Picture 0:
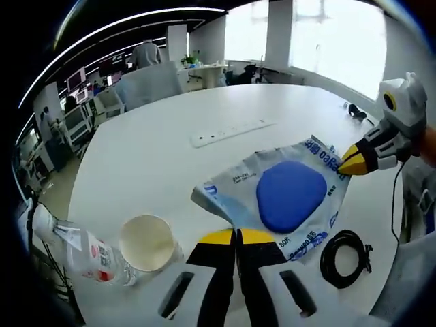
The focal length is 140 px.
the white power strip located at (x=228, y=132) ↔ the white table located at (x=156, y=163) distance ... 22.2 centimetres
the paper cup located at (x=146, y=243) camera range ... 15.4 centimetres
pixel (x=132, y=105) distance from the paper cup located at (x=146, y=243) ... 104.9 centimetres
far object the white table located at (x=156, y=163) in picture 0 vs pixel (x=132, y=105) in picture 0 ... pixel (x=132, y=105) in picture 0
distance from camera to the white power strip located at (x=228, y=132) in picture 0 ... 42.2 centimetres
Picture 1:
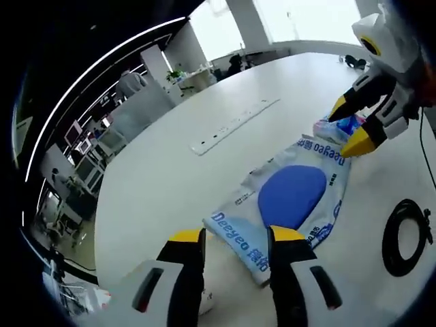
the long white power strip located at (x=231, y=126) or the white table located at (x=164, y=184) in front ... the white table
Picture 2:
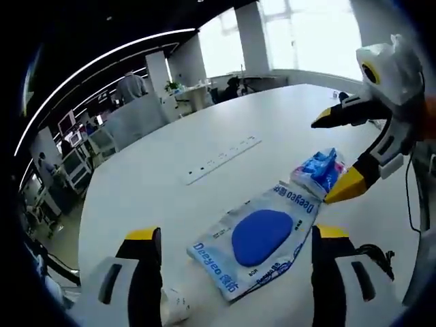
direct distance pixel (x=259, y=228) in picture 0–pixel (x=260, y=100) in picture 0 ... 69.8 centimetres
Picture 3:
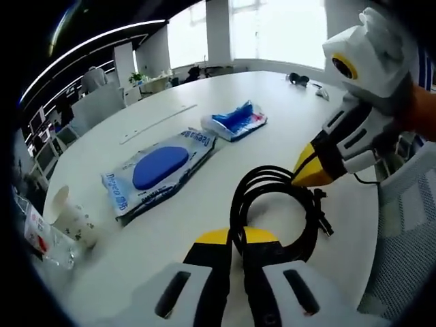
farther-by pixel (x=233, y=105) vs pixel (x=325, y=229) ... 31.2 centimetres
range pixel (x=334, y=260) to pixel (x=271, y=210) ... 10.5 centimetres
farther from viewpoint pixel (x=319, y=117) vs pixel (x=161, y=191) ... pixel (x=319, y=117)
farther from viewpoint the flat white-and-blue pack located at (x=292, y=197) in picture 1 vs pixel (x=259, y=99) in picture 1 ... pixel (x=259, y=99) in picture 1
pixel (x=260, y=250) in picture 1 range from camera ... 13.9 centimetres
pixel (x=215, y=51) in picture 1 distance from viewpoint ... 288.8 centimetres
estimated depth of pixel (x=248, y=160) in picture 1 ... 25.6 centimetres
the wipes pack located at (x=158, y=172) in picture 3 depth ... 20.7 centimetres
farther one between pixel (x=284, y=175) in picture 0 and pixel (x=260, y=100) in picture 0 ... pixel (x=260, y=100) in picture 0
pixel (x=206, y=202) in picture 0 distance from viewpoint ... 12.6 centimetres
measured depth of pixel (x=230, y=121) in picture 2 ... 61.4 centimetres
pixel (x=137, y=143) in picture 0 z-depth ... 38.7 centimetres
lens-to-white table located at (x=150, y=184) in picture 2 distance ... 36.9 centimetres
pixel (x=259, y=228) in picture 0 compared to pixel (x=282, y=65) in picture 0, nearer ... pixel (x=259, y=228) in picture 0
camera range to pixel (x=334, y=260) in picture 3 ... 10.6 centimetres
